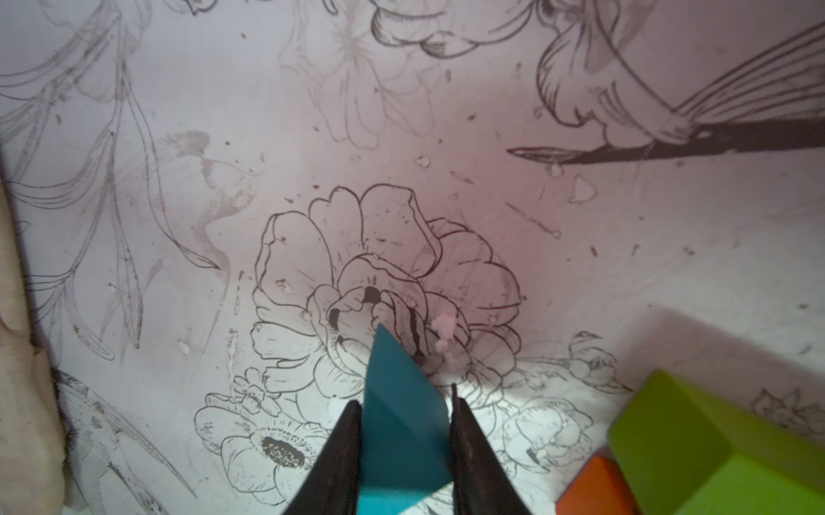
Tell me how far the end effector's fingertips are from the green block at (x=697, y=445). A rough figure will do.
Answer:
76 mm
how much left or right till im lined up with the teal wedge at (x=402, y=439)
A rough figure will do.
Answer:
left by 1 mm
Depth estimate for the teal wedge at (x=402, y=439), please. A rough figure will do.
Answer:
83 mm
